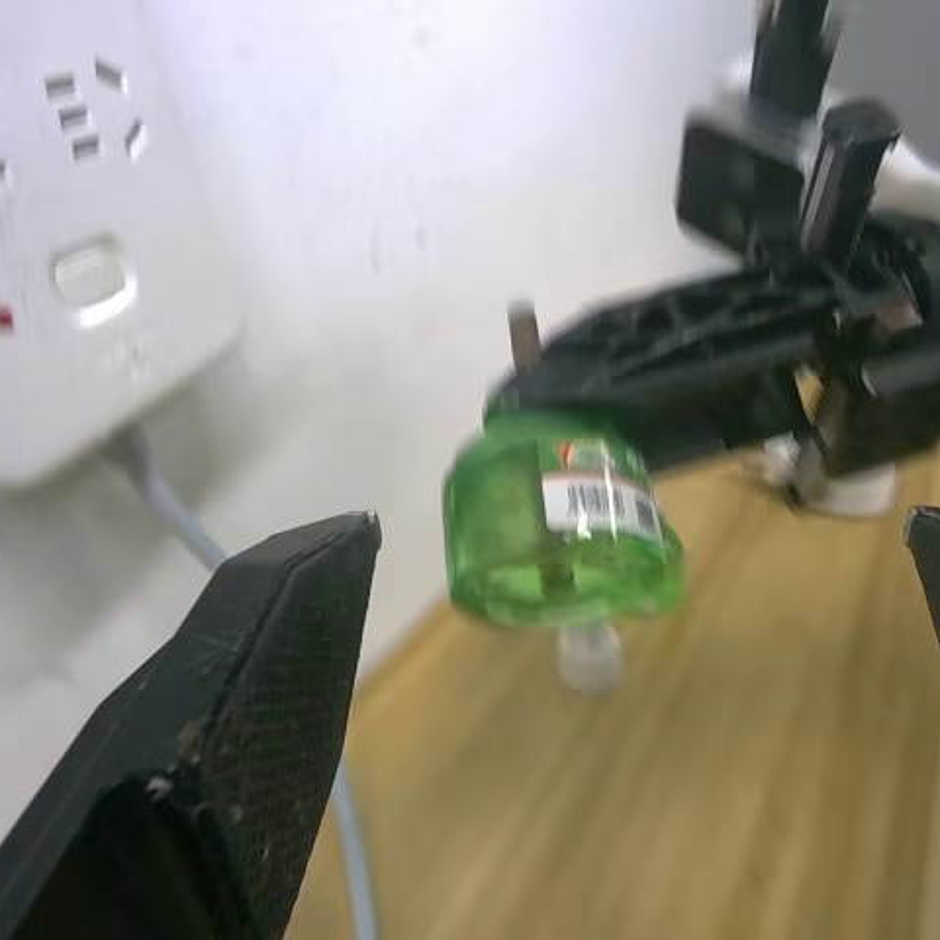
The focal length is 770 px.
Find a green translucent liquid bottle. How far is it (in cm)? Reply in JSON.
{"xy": [563, 543], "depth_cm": 12.4}
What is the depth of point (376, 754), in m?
0.293
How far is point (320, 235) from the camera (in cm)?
26.3
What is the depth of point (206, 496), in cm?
24.0
